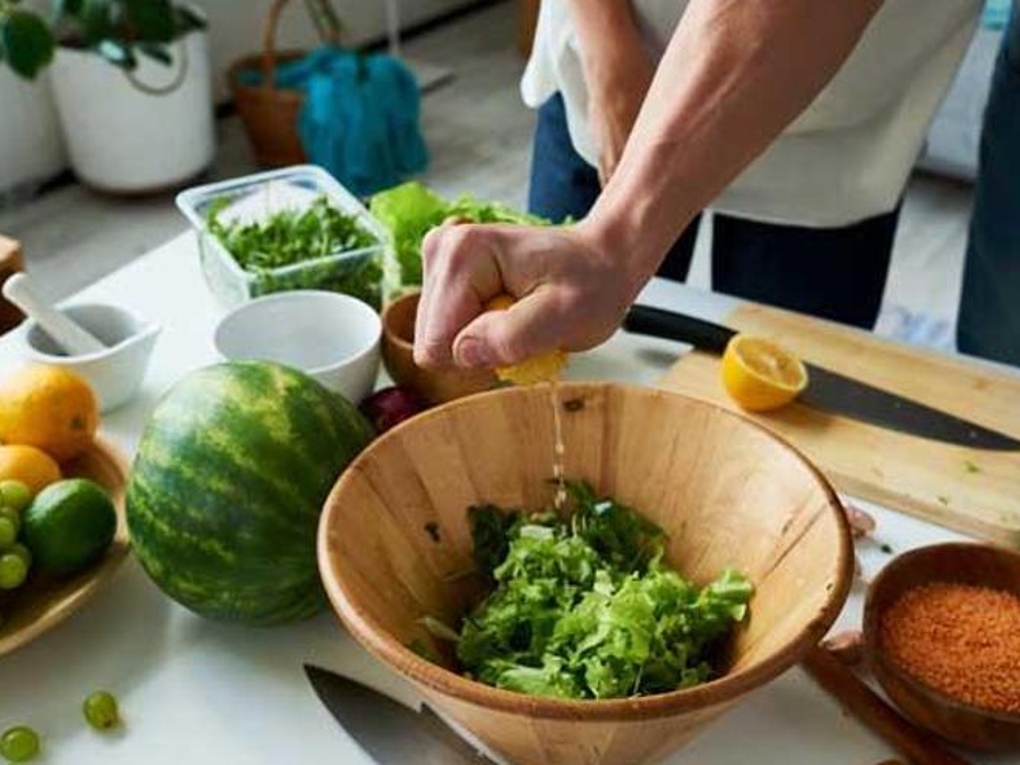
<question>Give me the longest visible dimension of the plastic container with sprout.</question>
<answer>16cm.</answer>
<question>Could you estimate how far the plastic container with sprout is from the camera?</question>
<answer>156cm.</answer>
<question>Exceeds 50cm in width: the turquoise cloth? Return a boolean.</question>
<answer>False</answer>
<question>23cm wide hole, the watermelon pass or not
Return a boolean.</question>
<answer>True</answer>
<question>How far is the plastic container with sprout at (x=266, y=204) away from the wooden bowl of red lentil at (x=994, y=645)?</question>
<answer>68cm.</answer>
